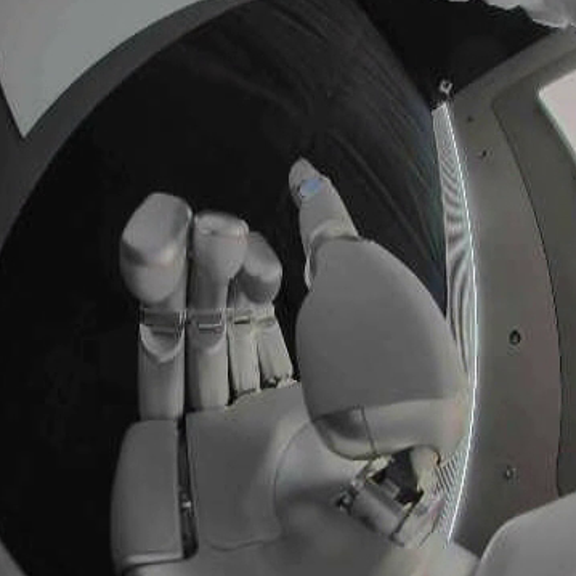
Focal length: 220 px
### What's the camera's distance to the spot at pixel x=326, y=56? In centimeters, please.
I'd say 97.9 cm.

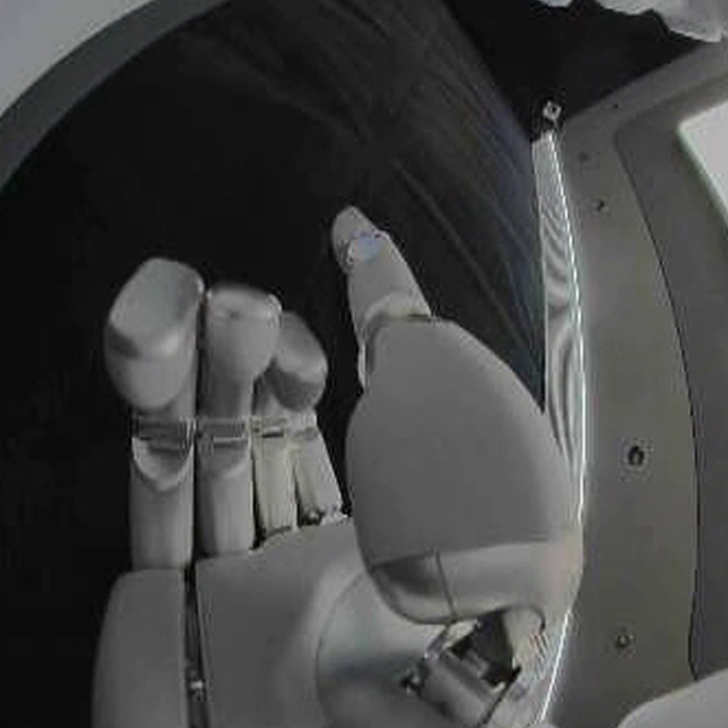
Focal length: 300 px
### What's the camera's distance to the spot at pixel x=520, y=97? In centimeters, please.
I'd say 228.8 cm.

